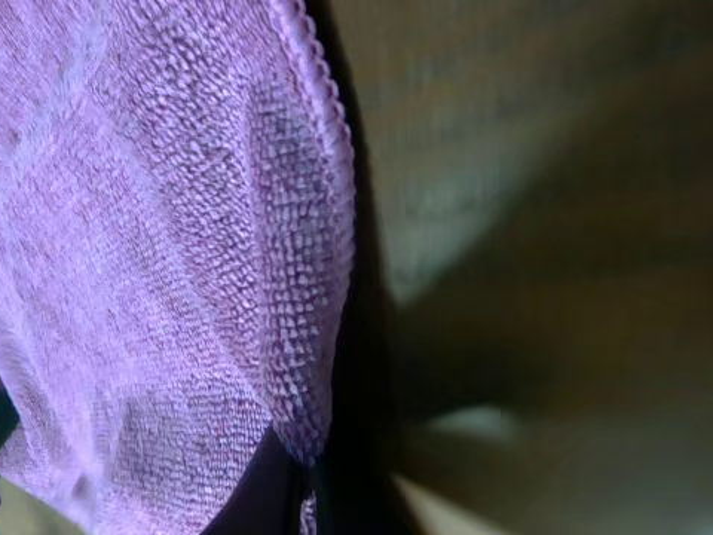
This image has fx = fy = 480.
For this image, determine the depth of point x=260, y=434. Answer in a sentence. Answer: The camera is separated from point x=260, y=434 by 3.8in.
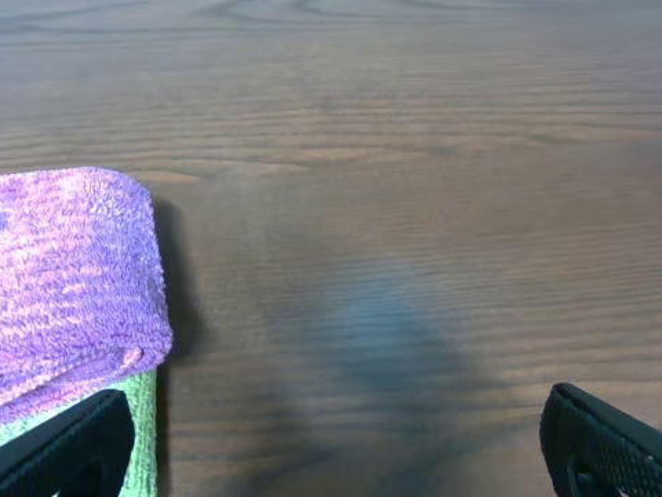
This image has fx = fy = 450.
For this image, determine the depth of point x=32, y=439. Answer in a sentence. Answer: The camera is separated from point x=32, y=439 by 2.8in.
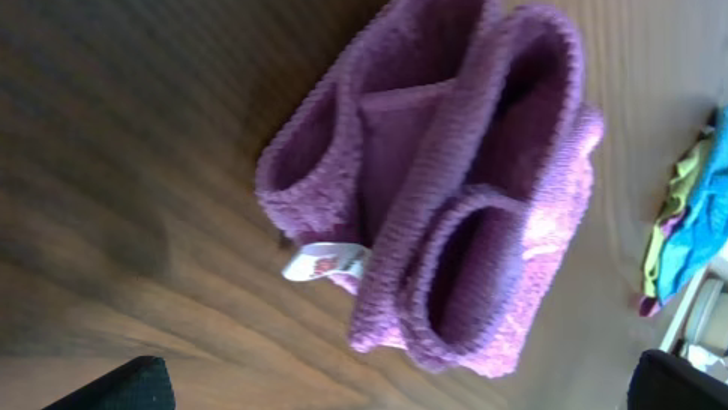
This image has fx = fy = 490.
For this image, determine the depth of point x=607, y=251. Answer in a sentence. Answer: The camera is separated from point x=607, y=251 by 16.4in.
